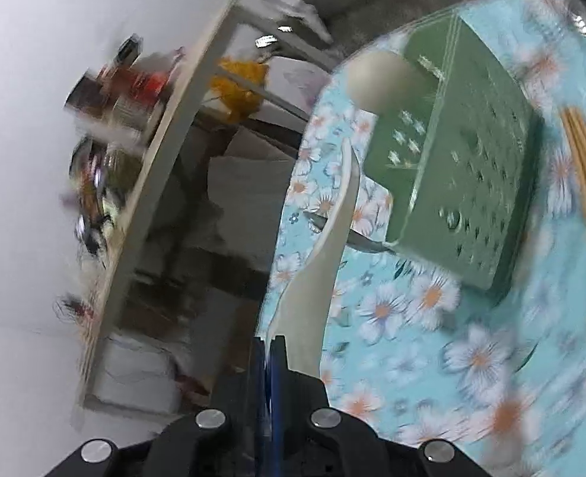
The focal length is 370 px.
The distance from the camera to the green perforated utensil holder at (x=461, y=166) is 8.7 in.
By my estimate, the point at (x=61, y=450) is 42.8 in from the camera.
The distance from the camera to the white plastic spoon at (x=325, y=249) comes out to 6.1 in.
